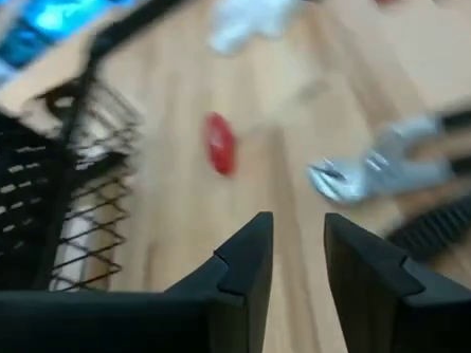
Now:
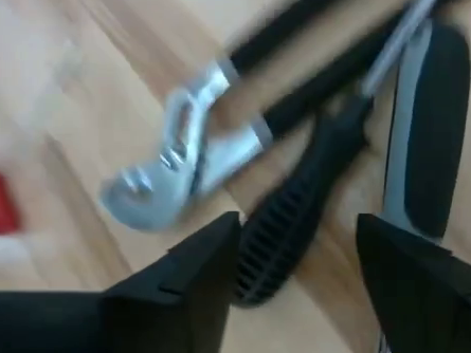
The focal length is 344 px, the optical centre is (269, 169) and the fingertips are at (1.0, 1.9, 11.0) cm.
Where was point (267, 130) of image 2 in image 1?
[450, 170]
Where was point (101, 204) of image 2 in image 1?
[299, 175]
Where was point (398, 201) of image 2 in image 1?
out of view
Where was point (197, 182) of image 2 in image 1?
[379, 184]
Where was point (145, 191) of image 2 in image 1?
[340, 177]
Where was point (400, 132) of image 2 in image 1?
out of view
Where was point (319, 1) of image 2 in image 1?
out of view
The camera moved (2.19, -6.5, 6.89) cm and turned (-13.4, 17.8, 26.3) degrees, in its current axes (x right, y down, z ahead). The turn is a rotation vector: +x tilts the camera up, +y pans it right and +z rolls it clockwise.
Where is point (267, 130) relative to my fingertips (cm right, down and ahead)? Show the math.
Same point in image 1: (450, 170)
Lens distortion: small
With the camera's turn undone = (450, 170) rotated by (13.4, -17.8, -26.3) degrees = (303, 40)
Disparity in y = 40 - 130 = -90 px
Pixels from centre = 40 - 169 = -129 px
Depth = (focal length · move down - pixels from centre · move ahead) / disparity = (344 · (-6.5) - (-129) · 6.89) / (-90) = (-2236 - (-888.81)) / (-90) = -1347.19 / (-90) = 15.0 cm
Right of the camera = (x - centre x) · depth / focal length = (267 - 269) · 15.0 / 344 = -0.1 cm
Down from the camera = (y - centre y) · depth / focal length = (130 - 169) · 15.0 / 344 = -1.7 cm
Offset = (right, down, depth) - fingertips = (-0.1, -1.7, 15.0) - (1.0, 1.9, 11.0) = (-1.1, -3.6, 4.0) cm
Between the fingers? no
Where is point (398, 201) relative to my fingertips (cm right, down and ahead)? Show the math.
Same point in image 1: out of view, so can't triangulate
Depth ≈ 11.5 cm
Right of the camera = (x - centre x) · depth / focal length = (398 - 269) · 11.5 / 344 = 4.3 cm
Down from the camera = (y - centre y) · depth / focal length = (201 - 169) · 11.5 / 344 = 1.1 cm
Offset = (right, down, depth) - fingertips = (4.3, 1.1, 11.5) - (1.0, 1.9, 11.0) = (3.3, -0.8, 0.5) cm
Between the fingers? maybe
